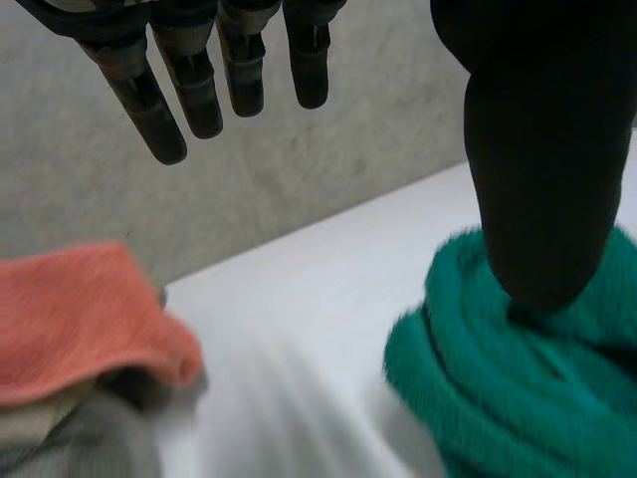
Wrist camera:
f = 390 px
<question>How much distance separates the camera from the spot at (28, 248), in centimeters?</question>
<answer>About 56.9 cm from the camera.</answer>
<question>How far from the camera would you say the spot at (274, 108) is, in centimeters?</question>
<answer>65.7 cm or so.</answer>
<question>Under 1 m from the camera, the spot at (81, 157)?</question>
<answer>Yes</answer>
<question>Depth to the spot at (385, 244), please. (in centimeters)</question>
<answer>53.3 cm or so.</answer>
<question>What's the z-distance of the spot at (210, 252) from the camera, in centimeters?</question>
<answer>67.1 cm or so.</answer>
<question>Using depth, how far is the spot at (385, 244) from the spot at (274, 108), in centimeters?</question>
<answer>I'd say 30.9 cm.</answer>
